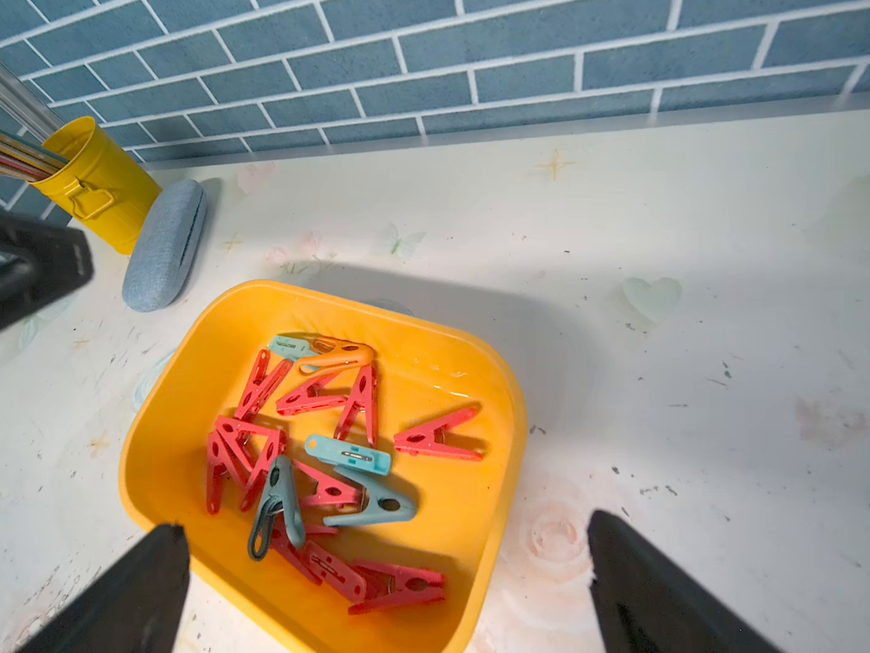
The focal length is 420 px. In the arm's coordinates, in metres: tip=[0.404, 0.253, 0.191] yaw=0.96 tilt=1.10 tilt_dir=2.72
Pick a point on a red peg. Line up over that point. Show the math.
Red peg: at (334, 494)
Spot straight below the gripper: (487, 579)
Offset right in the image ~ -0.094 m
Offset up in the image ~ 0.045 m
Image right, in the arm's axes = (cos(yaw), sin(yaw)) = (cos(0.96), sin(0.96)) = (0.574, 0.819)
Image up, in the arm's axes = (-sin(yaw), cos(yaw)) = (-0.819, 0.574)
Move = offset right * image right + offset up * image up = -0.094 * (0.574, 0.819) + 0.045 * (-0.819, 0.574) = (-0.091, -0.051) m
Goal = tip + move = (0.404, 0.253) + (-0.091, -0.051) = (0.313, 0.202) m
Distance to move = sqrt((-0.091)**2 + (-0.051)**2) = 0.104 m
Lined up before moving (within 0.02 m)? 0.104 >= 0.02, so no
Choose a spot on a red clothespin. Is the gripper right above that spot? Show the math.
Red clothespin: at (421, 440)
Spot straight below the gripper: (487, 579)
Offset right in the image ~ -0.031 m
Offset up in the image ~ 0.072 m
Image right, in the arm's axes = (cos(yaw), sin(yaw)) = (cos(0.96), sin(0.96)) = (0.574, 0.819)
Image up, in the arm's axes = (-sin(yaw), cos(yaw)) = (-0.819, 0.574)
Move = offset right * image right + offset up * image up = -0.031 * (0.574, 0.819) + 0.072 * (-0.819, 0.574) = (-0.077, 0.016) m
Goal = tip + move = (0.404, 0.253) + (-0.077, 0.016) = (0.327, 0.269) m
Distance to move = sqrt((-0.077)**2 + 0.016**2) = 0.079 m
Lined up (within 0.02 m)? 0.079 >= 0.02, so no
